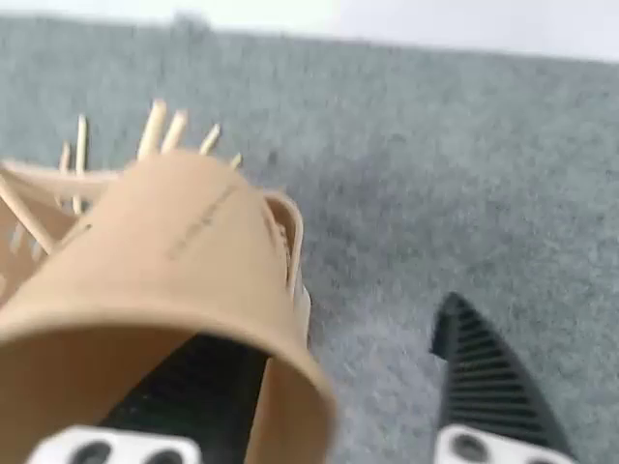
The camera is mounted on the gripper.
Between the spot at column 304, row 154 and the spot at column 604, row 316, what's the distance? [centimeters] ~26.5 cm
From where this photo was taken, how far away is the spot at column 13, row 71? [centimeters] ~42.8 cm
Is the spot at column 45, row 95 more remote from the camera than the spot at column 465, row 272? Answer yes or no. yes
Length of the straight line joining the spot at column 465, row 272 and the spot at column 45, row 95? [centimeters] ~41.3 cm
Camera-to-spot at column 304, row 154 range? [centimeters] ~38.1 cm
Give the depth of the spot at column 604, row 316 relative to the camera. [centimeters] ~32.2 cm
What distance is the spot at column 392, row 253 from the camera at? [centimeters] ~34.6 cm
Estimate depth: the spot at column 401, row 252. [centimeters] ~34.6 cm
